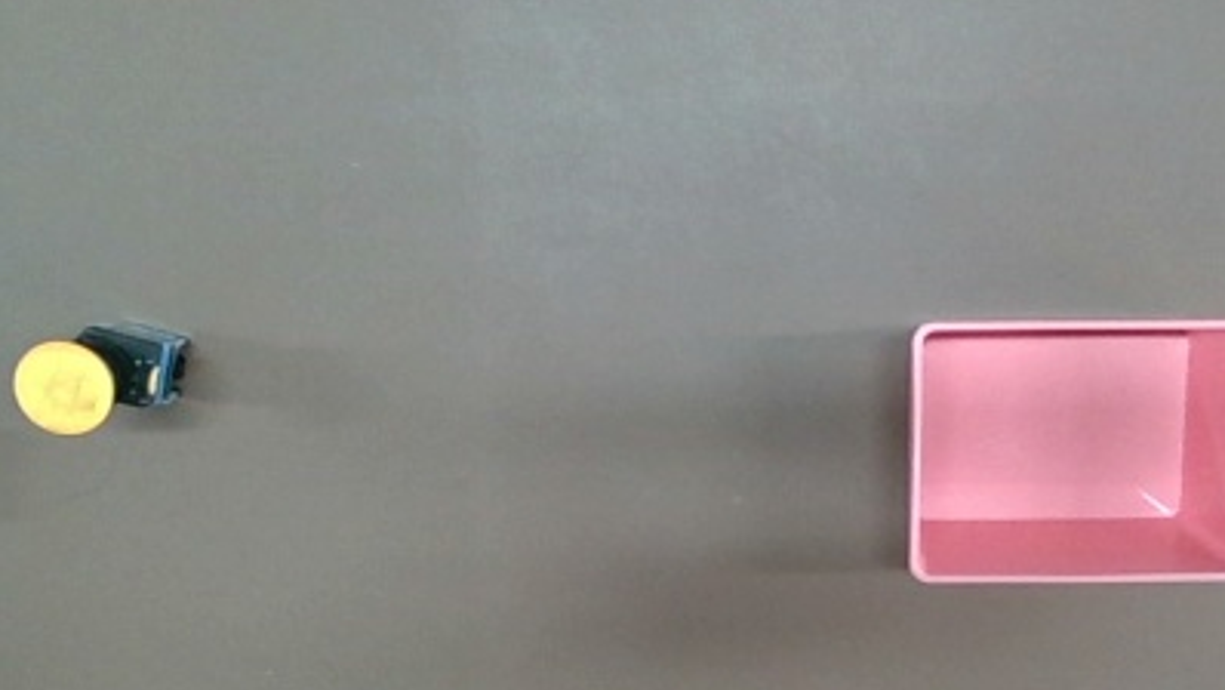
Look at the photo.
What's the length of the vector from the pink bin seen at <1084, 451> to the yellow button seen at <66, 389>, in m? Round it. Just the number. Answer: 0.44
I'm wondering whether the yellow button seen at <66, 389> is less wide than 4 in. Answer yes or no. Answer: yes
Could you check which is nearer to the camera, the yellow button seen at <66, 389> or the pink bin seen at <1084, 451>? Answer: yellow button
